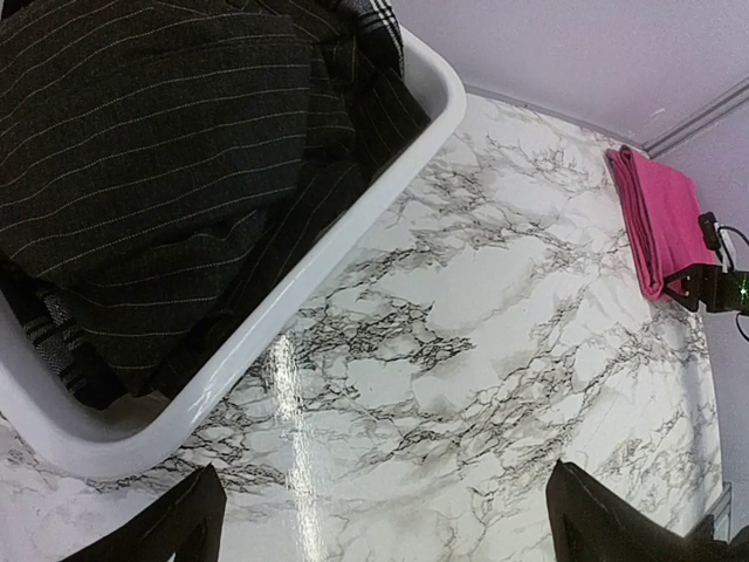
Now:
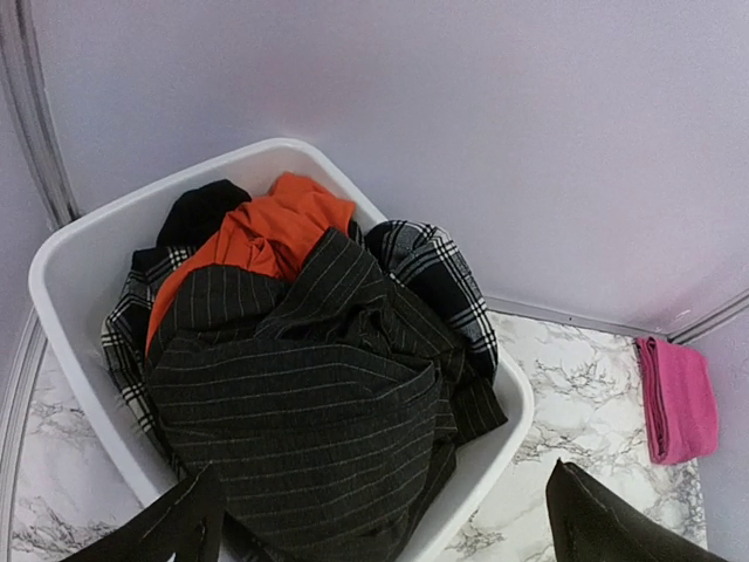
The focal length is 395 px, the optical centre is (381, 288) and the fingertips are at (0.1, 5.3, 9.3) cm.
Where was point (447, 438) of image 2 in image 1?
[344, 149]
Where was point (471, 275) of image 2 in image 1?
out of view
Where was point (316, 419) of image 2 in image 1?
[97, 66]
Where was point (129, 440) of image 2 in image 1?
out of view
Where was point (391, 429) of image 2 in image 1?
[214, 74]
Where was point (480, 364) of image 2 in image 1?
[378, 49]
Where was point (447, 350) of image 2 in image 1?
[331, 39]
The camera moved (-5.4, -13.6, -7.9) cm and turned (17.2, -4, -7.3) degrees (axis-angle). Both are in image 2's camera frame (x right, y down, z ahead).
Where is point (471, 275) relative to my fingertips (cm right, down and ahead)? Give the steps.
Same point in image 1: out of view, so can't triangulate
Depth by eye ≈ 32.1 cm
Right of the camera = (x − centre x) × depth ÷ focal length = (471 − 381) × 32.1 ÷ 395 = 7.3 cm
Down from the camera = (y − centre y) × depth ÷ focal length = (275 − 288) × 32.1 ÷ 395 = -1.1 cm
From the fingertips = (right, down, depth) − fingertips = (7.3, -1.1, 32.1) − (0.1, 5.3, 9.3) = (7.2, -6.4, 22.8) cm
Between the fingers? no
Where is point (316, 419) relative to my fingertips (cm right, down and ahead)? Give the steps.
Same point in image 1: (97, 66)
Lens distortion: too large to triangulate
Depth by eye ≈ 21.7 cm
Right of the camera ≈ -3.8 cm
Down from the camera ≈ 7.5 cm
From the fingertips = (right, down, depth) − fingertips = (-3.8, 7.5, 21.7) − (0.1, 5.3, 9.3) = (-3.9, 2.2, 12.4) cm
Between the fingers? no
